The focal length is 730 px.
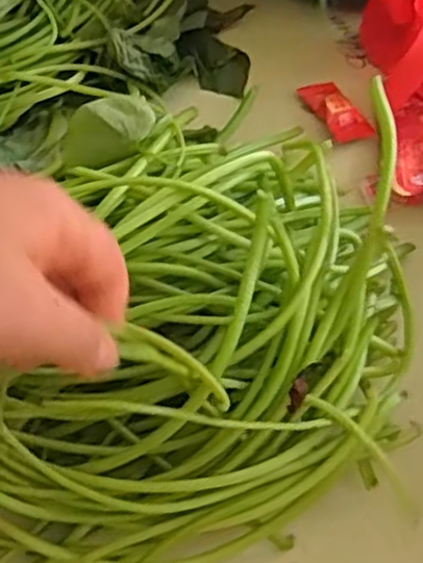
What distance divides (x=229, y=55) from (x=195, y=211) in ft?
0.618

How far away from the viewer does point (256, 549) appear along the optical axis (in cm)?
36.0

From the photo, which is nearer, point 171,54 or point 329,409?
point 329,409

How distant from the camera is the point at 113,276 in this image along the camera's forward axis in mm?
270

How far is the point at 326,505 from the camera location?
374mm

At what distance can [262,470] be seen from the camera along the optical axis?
1.112 ft

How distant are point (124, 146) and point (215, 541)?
197mm

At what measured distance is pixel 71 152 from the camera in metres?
0.375

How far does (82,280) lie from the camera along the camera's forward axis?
0.267m

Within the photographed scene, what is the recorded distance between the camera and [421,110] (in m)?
0.502

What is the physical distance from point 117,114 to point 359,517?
23.7cm

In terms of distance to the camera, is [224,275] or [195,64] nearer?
[224,275]

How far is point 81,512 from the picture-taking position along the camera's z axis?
12.68 inches

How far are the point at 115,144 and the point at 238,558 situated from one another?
0.701 feet

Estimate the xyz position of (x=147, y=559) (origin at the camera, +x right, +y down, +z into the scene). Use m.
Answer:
(-0.029, 0.124, 0.328)

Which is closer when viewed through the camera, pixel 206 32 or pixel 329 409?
pixel 329 409

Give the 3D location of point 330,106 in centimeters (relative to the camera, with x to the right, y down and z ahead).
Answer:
(7.8, -11.6, 49.8)

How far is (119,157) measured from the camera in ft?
1.234

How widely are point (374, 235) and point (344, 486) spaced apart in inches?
4.98

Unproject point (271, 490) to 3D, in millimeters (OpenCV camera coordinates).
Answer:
(26, 95, 341)

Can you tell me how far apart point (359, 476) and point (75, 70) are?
0.941ft
